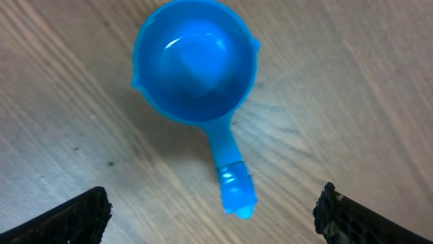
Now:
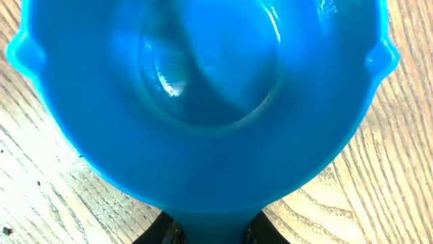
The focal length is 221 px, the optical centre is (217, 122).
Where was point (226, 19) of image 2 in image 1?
[216, 36]
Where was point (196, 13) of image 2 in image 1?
[201, 35]
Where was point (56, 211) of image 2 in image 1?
[136, 149]
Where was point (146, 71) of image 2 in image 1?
[180, 65]
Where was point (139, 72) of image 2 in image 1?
[177, 66]
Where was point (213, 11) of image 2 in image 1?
[209, 33]
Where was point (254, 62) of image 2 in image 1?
[232, 54]
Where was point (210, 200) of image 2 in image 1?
[221, 110]
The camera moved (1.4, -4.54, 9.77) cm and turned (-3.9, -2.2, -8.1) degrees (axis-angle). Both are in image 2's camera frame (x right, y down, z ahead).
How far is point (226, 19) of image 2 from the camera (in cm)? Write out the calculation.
In image 1: (216, 36)
Lens distortion: small
Corrected for the turn = (216, 36) rotated by (3.9, 2.2, 8.1) degrees = (238, 19)
Disparity in x = 238 - 226 = 12 px
Pixels from centre = 238 - 217 = 21 px
Depth = (focal length * move right - pixels from centre * move ahead) / disparity = (221 * 1.4 - 21 * 9.77) / 12 = (309.4 - 205.17) / 12 = 104.23 / 12 = 8.7 cm
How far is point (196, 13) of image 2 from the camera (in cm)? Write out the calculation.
In image 1: (201, 35)
Lens distortion: small
Corrected for the turn = (201, 35) rotated by (3.9, 2.2, 8.1) degrees = (223, 16)
Disparity in x = 223 - 196 = 27 px
Pixels from centre = 223 - 217 = 6 px
Depth = (focal length * move right - pixels from centre * move ahead) / disparity = (221 * 1.4 - 6 * 9.77) / 27 = (309.4 - 58.62) / 27 = 250.78 / 27 = 9.3 cm
